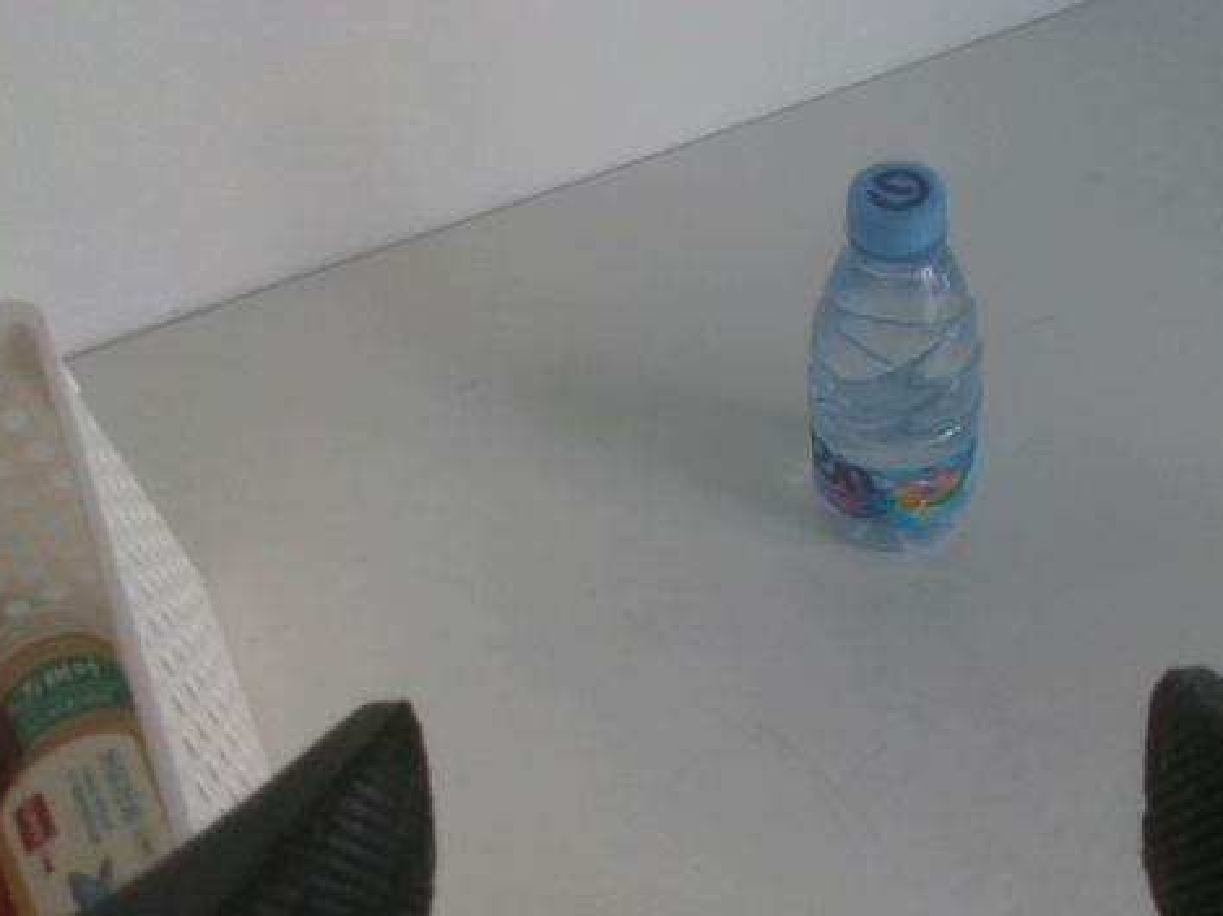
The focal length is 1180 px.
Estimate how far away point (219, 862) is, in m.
0.086
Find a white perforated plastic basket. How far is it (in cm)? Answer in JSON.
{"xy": [48, 532], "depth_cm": 43.0}
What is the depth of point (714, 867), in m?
0.391
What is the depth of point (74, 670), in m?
0.415
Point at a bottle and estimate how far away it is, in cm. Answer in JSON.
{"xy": [893, 342], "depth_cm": 38.5}
